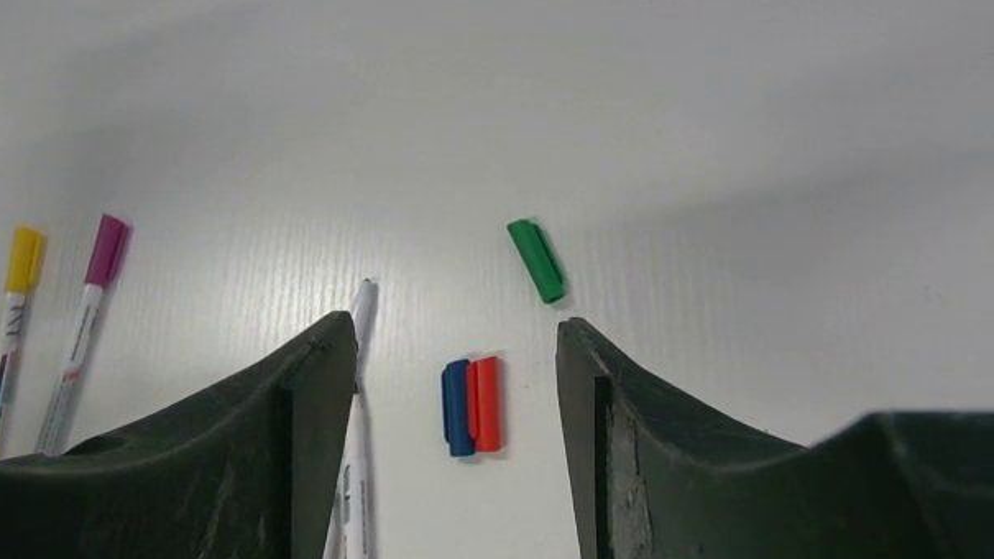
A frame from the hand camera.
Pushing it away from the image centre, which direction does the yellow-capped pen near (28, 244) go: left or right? left
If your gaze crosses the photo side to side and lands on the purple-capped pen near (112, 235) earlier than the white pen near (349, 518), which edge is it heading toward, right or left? right
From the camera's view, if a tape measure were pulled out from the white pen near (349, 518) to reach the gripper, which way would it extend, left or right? right
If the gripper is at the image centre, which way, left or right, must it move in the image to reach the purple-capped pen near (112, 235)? left
